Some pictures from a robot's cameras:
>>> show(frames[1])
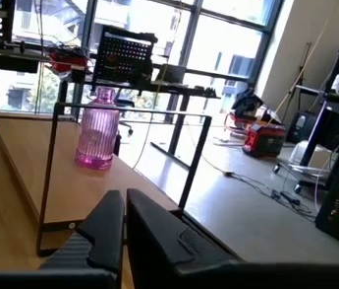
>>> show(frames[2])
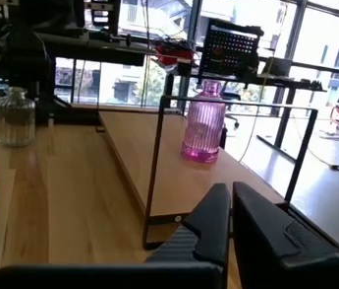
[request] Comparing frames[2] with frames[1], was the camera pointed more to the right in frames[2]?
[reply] no
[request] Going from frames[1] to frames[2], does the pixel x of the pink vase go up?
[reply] yes
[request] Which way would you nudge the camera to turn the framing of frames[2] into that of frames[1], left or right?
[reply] right
